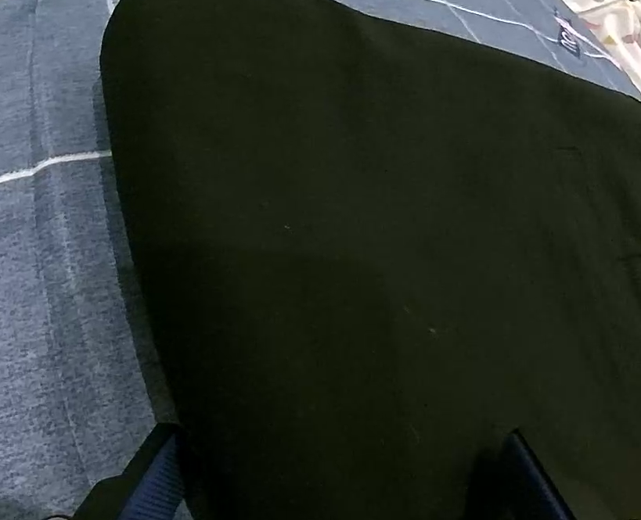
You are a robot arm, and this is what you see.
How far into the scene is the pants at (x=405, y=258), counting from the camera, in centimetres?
Its depth is about 13.4 centimetres.
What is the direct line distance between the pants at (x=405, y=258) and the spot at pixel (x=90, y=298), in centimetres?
It's about 9.1 centimetres.
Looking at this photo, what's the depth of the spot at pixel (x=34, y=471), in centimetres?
Approximately 9.7 centimetres.
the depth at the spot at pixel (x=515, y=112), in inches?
The spot at pixel (x=515, y=112) sits about 7.2 inches away.
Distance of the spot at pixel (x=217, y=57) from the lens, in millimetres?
About 136 millimetres.
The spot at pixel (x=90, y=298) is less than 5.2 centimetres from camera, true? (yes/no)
no
